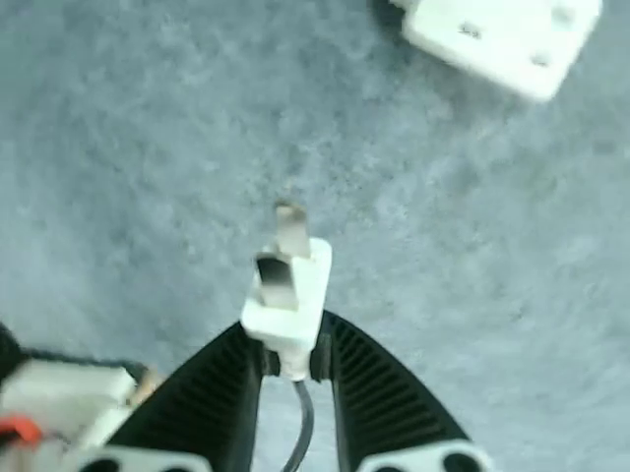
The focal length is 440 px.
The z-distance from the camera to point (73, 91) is 158 mm.
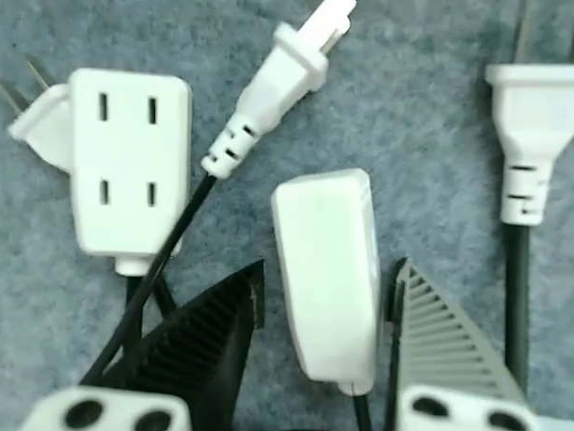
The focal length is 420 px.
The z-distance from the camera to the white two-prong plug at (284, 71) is 93 mm.
